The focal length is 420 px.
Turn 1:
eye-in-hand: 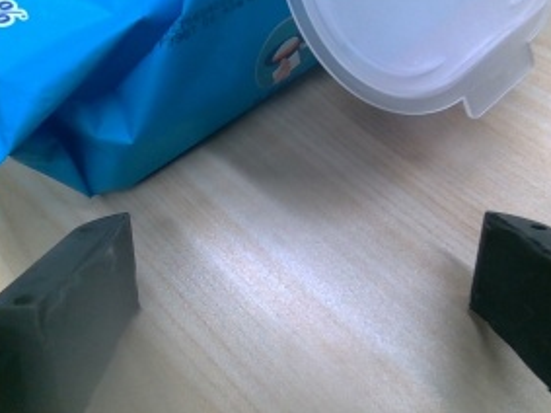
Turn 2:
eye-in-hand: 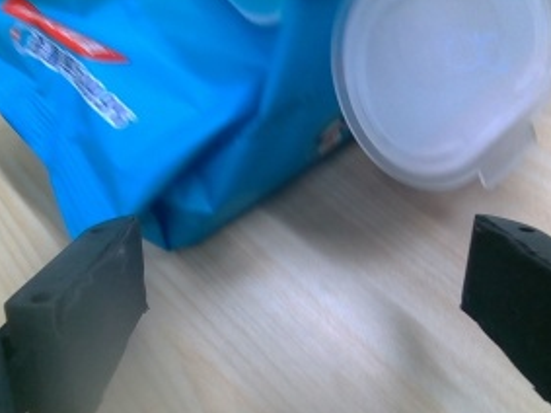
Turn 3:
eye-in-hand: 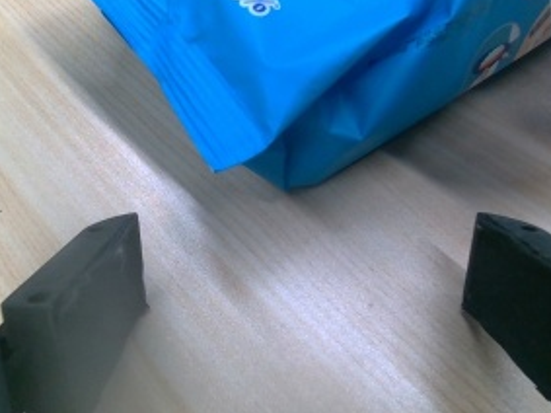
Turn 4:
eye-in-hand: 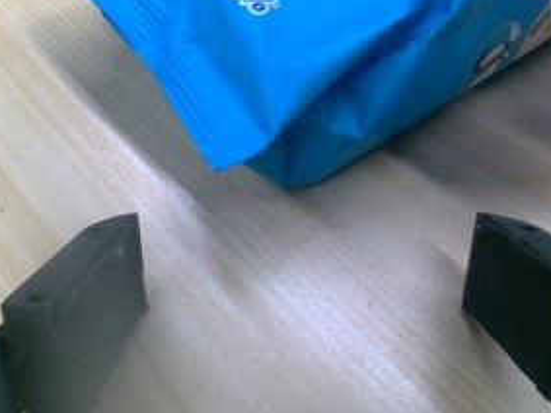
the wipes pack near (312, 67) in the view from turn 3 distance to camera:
8.2 centimeters.
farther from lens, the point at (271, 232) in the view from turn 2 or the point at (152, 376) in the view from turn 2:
The point at (271, 232) in the view from turn 2.
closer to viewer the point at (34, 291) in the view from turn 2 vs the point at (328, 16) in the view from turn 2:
The point at (34, 291) in the view from turn 2.
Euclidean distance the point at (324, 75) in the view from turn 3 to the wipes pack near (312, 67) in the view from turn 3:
0.3 centimeters.
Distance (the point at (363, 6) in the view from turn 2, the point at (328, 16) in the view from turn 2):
0.9 centimeters.
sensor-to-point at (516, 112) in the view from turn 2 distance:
12.6 centimeters.
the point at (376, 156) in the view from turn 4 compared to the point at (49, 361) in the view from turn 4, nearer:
The point at (49, 361) in the view from turn 4.
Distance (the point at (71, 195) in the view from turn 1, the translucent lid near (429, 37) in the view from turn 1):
10.0 centimeters.
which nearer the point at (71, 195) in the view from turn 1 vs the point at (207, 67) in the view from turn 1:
The point at (207, 67) in the view from turn 1.
